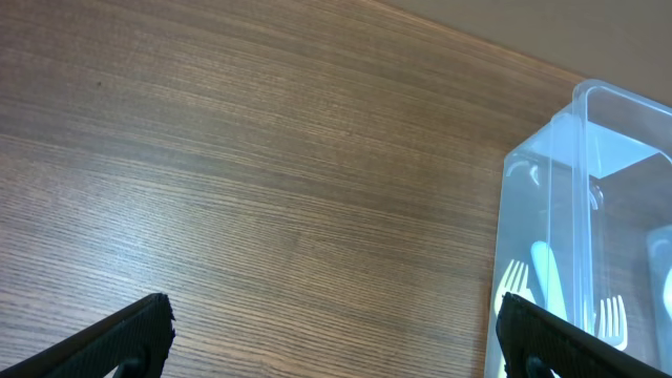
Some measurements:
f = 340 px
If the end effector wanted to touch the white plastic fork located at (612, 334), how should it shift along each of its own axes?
right by 23.6cm, down by 16.5cm, forward by 13.5cm
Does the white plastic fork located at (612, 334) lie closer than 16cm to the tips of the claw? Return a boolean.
false
